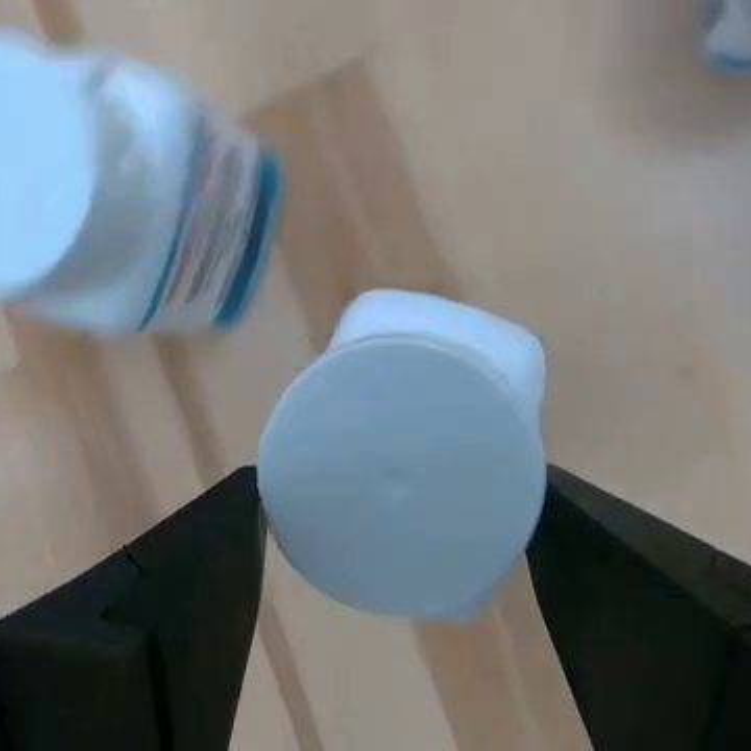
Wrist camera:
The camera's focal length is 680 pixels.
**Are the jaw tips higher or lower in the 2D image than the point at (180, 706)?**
The jaw tips are higher in the 2D image.

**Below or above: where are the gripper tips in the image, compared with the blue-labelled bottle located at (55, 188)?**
The gripper tips appear below the blue-labelled bottle located at (55, 188) in the image.

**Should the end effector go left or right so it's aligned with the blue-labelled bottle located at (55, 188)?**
Left, no doubt.

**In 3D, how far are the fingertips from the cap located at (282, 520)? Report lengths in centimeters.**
About 2.4 centimeters from the cap located at (282, 520).

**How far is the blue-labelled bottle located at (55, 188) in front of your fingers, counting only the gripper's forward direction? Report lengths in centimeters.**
Approximately 0.9 centimeters.

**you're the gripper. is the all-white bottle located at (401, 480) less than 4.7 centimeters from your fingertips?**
yes

